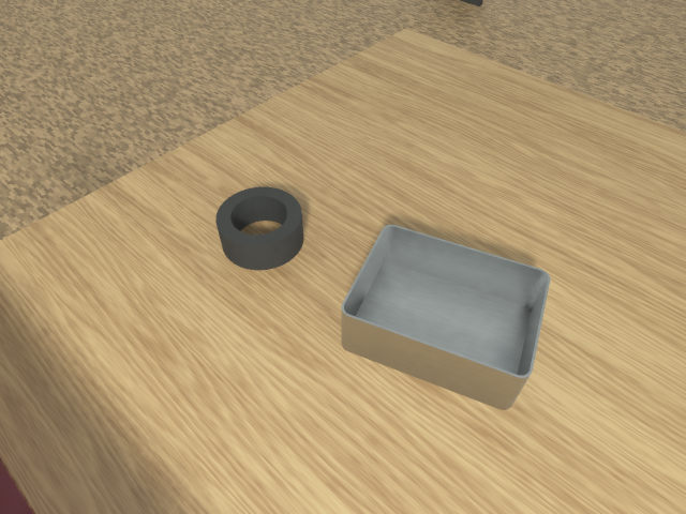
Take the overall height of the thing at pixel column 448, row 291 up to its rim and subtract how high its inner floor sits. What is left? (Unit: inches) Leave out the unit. 2.7
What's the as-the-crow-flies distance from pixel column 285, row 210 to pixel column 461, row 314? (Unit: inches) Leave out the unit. 10.7
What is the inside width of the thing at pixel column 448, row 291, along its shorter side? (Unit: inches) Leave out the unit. 5.7
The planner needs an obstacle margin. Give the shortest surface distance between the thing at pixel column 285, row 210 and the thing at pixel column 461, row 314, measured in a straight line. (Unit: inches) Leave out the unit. 4.4
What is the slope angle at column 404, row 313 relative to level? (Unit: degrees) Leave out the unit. 0
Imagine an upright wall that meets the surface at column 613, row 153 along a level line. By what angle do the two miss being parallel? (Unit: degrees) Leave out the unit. 90
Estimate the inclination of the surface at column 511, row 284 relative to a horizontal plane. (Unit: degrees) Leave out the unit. 90
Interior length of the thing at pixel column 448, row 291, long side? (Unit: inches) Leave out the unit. 7.8
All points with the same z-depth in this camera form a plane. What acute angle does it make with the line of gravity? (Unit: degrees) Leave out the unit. 48
